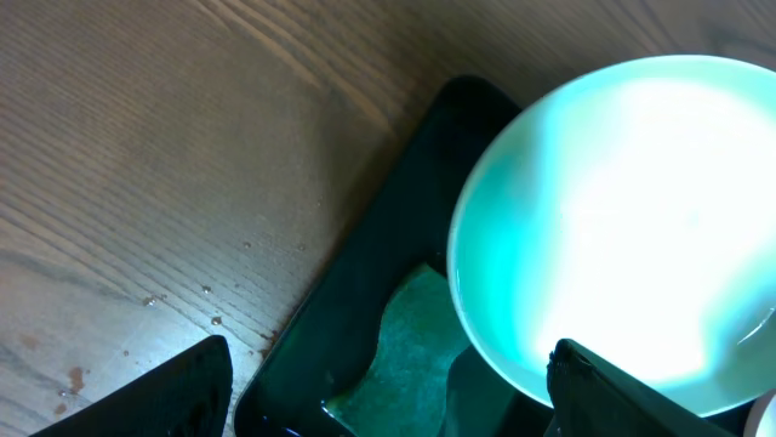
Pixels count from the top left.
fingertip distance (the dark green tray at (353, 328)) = 185 mm.
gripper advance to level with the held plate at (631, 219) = 109 mm.
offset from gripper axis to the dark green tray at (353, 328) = 25 mm to the left, 116 mm down.
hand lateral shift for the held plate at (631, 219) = 123 mm to the right.
